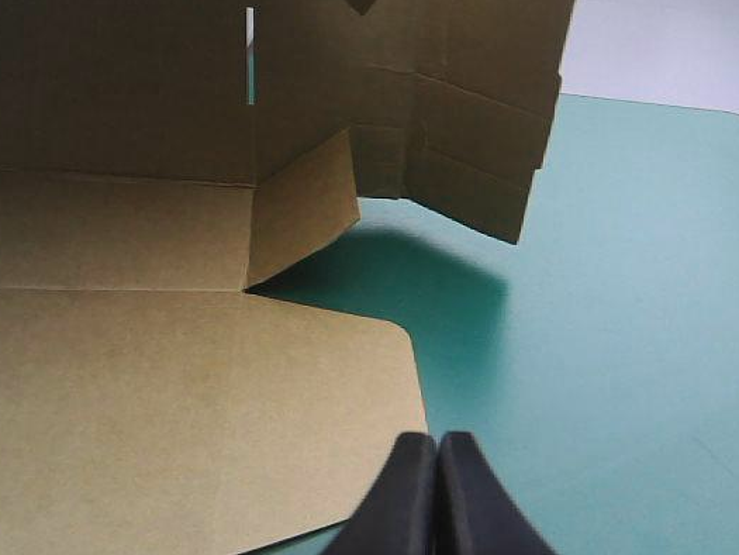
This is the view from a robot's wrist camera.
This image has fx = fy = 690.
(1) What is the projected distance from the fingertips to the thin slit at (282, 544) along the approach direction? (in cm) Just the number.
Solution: 12.3
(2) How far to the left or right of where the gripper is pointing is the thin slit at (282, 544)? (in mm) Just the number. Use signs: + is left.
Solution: 60
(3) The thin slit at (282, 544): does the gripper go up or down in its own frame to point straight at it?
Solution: down
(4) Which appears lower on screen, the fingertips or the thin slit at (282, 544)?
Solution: the thin slit at (282, 544)
